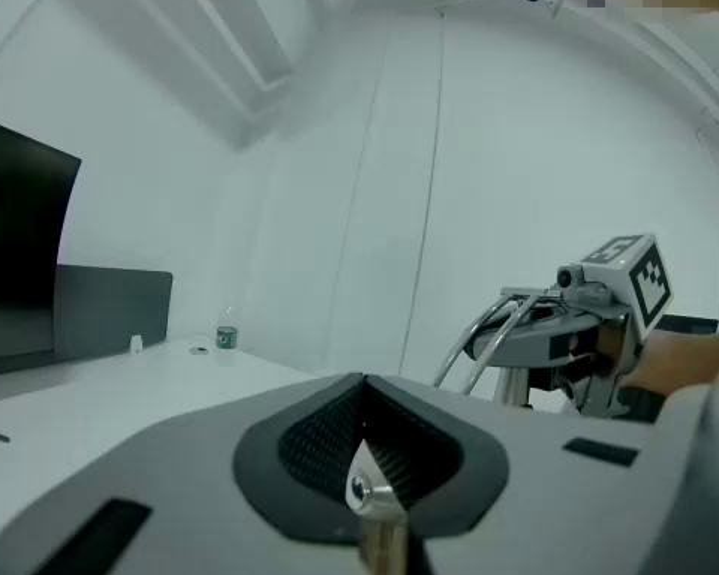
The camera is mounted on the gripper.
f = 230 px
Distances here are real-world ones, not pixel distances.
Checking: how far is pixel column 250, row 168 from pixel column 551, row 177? around 1.269 m
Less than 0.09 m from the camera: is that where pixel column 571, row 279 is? no
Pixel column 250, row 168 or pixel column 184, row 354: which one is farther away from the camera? pixel column 250, row 168
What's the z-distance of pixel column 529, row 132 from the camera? around 0.717 m
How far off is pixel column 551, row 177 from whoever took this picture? around 0.705 m
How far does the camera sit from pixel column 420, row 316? around 0.792 m
